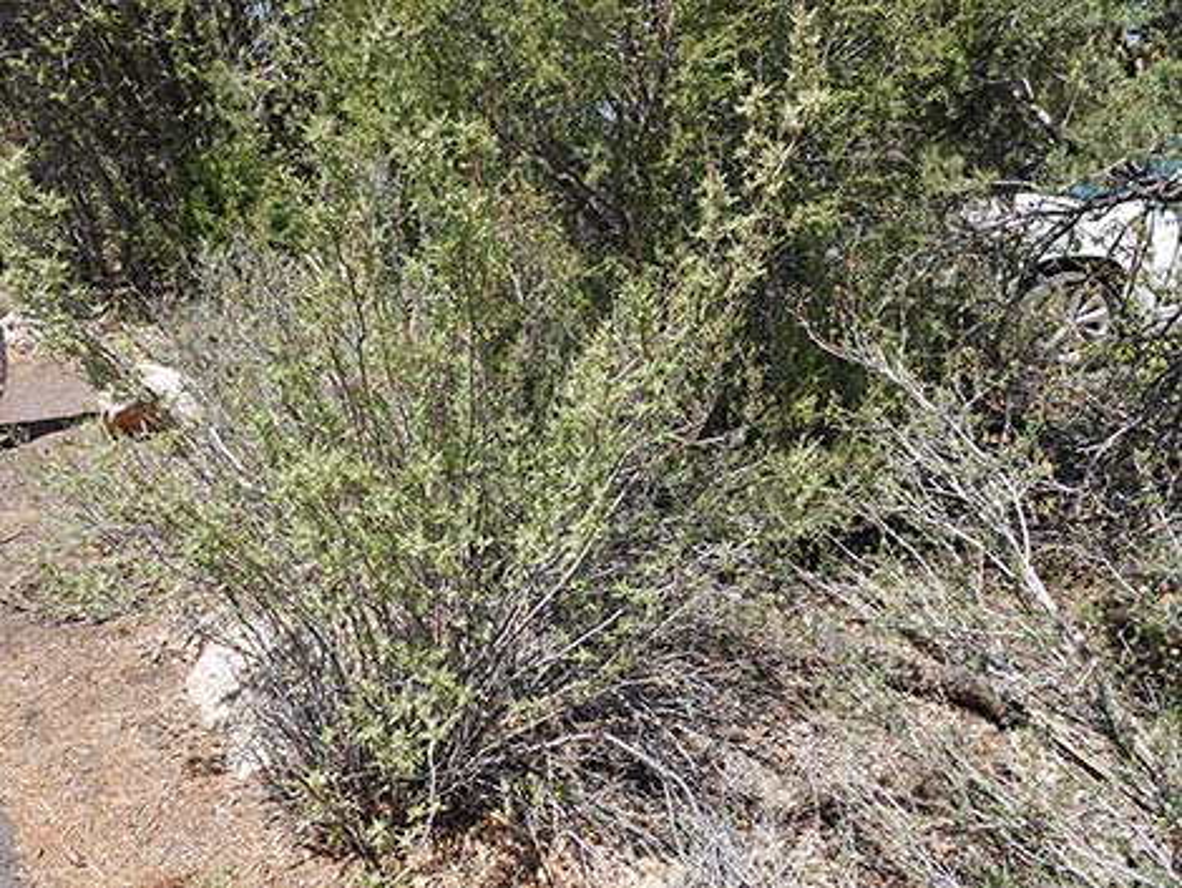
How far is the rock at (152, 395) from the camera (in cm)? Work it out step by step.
Edge pixels: (97, 400), (196, 400)
Physical size ≈ 27.5 cm
Apparent size = 196 - 97 = 99 px
Focal length ≈ 1090 px
Distance from the camera = focal length * physical size / apparent size = 1090 * 27.5 / 99 = 302.8 cm
